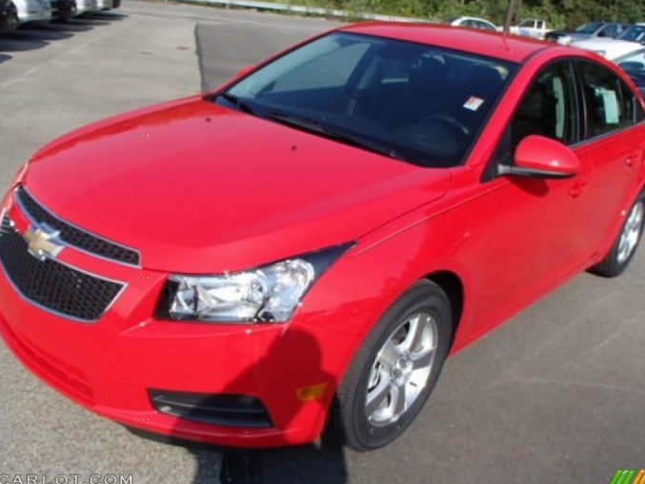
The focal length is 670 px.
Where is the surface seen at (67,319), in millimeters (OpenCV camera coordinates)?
(-874, 266, 2317)

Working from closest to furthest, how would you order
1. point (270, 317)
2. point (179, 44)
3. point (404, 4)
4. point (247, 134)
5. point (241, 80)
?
point (270, 317) < point (247, 134) < point (241, 80) < point (179, 44) < point (404, 4)

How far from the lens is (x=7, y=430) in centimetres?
269

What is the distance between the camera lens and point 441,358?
3.06 meters

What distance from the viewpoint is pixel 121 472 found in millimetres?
2542

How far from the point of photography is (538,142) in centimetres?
311

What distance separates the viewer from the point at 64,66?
11651mm

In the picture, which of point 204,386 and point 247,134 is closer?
point 204,386

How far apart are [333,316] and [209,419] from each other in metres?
0.56

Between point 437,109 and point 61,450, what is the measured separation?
2273 millimetres

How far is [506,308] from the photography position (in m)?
3.46

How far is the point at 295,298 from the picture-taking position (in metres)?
2.27

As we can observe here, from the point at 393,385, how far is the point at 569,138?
1844 millimetres

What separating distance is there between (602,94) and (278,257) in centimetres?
284

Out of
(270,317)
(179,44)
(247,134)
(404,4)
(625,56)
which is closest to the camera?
(270,317)

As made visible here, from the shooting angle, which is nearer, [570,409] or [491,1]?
[570,409]

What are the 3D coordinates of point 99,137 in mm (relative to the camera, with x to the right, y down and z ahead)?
(-1054, -494, 3179)

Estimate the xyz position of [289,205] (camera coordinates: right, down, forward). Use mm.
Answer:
(-124, -138, 2503)

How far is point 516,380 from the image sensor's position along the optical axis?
3.49 metres

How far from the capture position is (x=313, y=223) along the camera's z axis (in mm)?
2400

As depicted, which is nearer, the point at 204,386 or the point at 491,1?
the point at 204,386

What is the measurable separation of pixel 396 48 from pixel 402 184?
1.37 metres

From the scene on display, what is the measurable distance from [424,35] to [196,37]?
15937 mm
